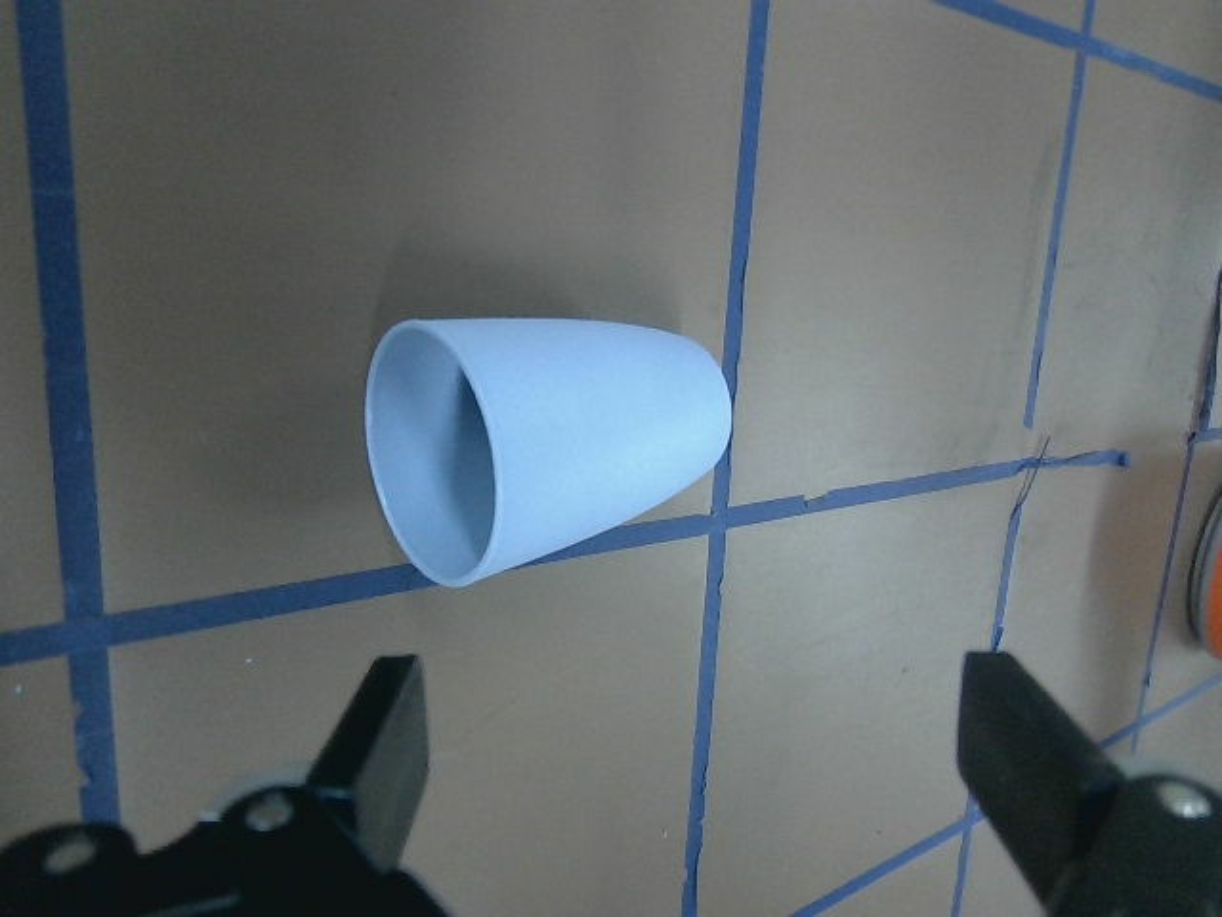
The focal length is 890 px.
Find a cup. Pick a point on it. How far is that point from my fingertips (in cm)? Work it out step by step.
Where the fingertips would meet: pixel (691, 671), depth: about 15.9 cm
Cup: pixel (524, 434), depth: about 24.0 cm
Ahead = object depth - fingertip depth = 24.0 - 15.9 = 8.1 cm
Right of the fingertips: about -3.9 cm
Down from the fingertips: about -4.4 cm
Total distance = sqrt(ahead^2 + right^2 + down^2) = sqrt(8.1^2 + (-3.9)^2 + (-4.4)^2) = 10.0 cm
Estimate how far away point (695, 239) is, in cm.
35.4
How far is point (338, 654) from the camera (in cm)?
30.1
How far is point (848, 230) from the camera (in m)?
0.40
